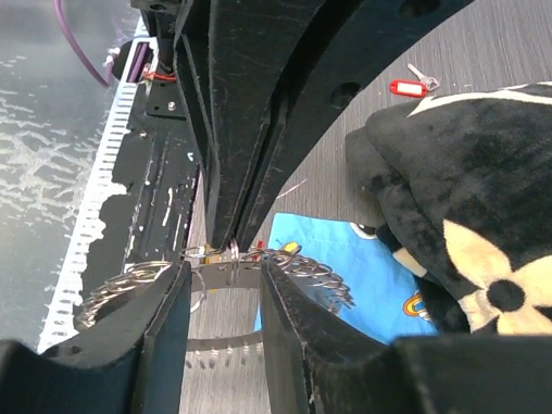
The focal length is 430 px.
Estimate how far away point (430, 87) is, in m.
0.562
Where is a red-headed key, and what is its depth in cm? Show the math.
Location: (406, 88)
Edges: (389, 86), (427, 90)
Size in pixels = √((427 - 389)² + (90 - 86)²) = 38 px
Physical size ≈ 4.9 cm
Distance = focal length · physical size / size in pixels = 430 · 4.9 / 38 = 55.4 cm
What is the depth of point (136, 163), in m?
0.522
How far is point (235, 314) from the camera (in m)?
0.439
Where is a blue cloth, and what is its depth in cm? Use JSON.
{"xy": [387, 313], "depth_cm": 43.2}
